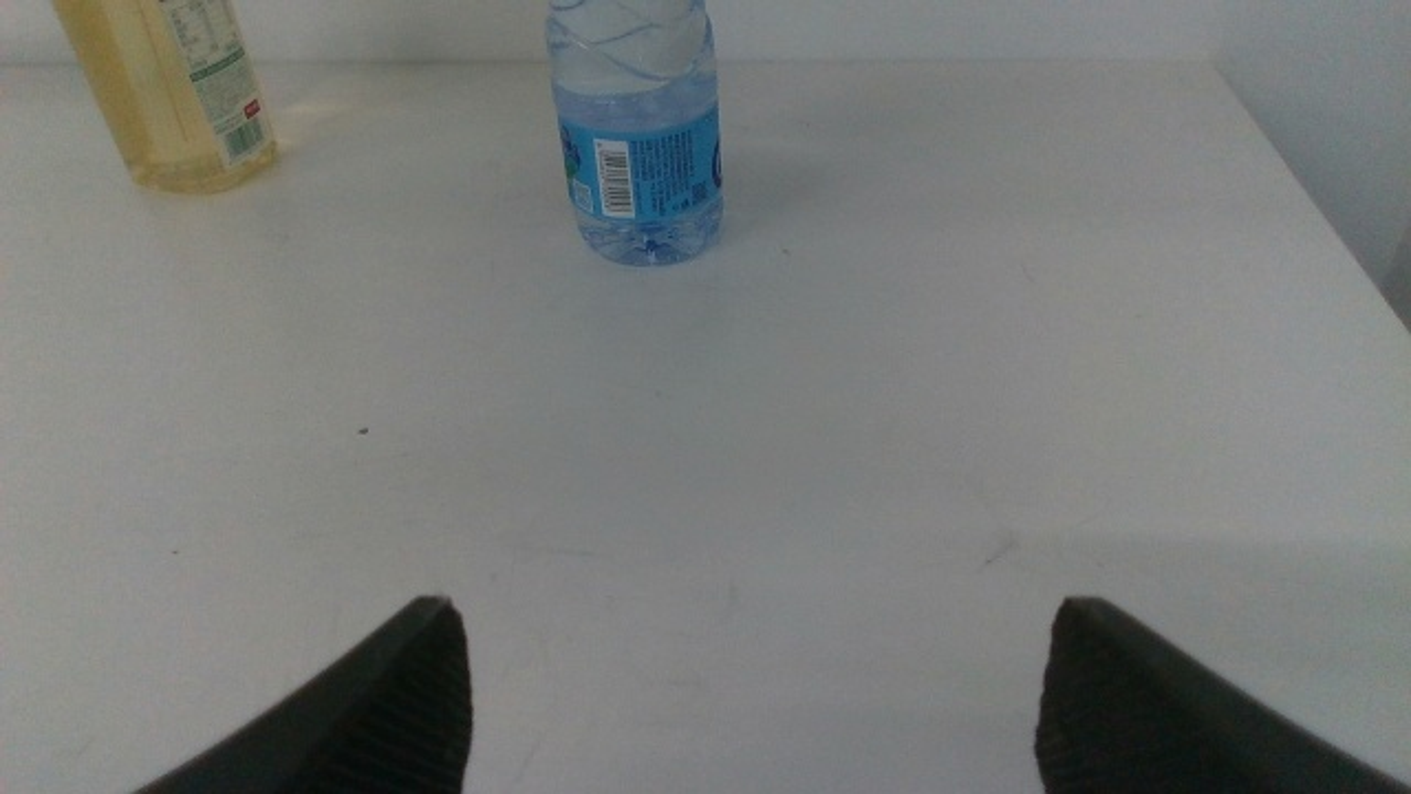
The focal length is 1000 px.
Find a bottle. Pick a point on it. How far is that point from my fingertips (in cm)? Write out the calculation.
Where the fingertips would meet: pixel (761, 661), depth ≈ 11.9 cm
Bottle: pixel (629, 45), depth ≈ 36.5 cm
Forward = object depth − fingertip depth = 36.5 − 11.9 = 24.6 cm
Right of the fingertips ≈ -3.5 cm
Down from the fingertips ≈ -15.9 cm
Straight-line distance = √(forward² + right² + down²) = √(24.6² + (-3.5)² + (-15.9)²) = 29.5 cm
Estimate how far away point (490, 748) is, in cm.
24.6
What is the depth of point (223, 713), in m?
0.257
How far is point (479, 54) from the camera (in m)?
0.609
